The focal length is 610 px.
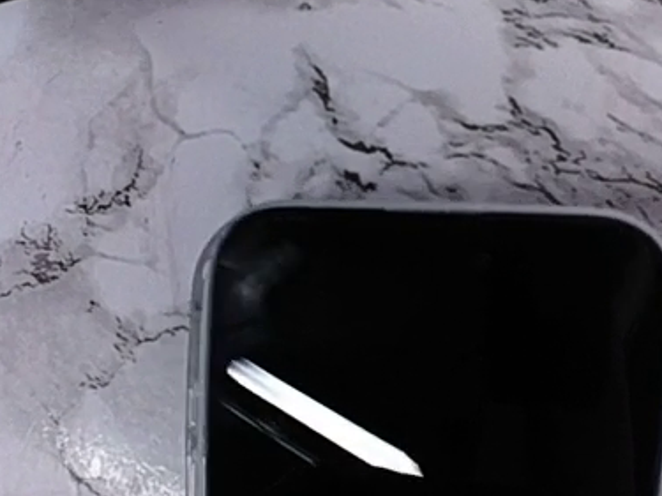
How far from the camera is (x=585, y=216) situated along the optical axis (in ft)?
0.345

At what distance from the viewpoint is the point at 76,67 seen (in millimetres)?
133

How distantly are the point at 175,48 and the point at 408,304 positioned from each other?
7.6 centimetres

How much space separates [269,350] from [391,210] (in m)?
0.033

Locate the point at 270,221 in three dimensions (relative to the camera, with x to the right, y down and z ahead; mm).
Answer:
(-11, -5, 110)

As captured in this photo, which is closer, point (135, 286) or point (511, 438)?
point (511, 438)

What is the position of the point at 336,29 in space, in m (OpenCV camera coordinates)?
(0.000, -0.045, 0.121)

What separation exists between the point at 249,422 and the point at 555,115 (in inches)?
3.19

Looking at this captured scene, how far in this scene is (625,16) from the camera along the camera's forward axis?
0.110m

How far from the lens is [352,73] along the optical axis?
119 millimetres

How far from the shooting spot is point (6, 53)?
139 millimetres

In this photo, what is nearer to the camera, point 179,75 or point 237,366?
point 237,366

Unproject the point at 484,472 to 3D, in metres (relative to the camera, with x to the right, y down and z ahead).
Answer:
(0.026, 0.039, 0.099)

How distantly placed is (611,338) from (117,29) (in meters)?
0.125

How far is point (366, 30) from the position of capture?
0.394 ft

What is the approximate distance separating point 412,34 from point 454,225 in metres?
0.041

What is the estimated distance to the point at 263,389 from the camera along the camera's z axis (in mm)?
104

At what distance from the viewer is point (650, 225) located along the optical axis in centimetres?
10.3

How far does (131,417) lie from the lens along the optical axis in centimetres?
11.7

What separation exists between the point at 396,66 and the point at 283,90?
0.077ft

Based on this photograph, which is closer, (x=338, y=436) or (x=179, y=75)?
(x=338, y=436)
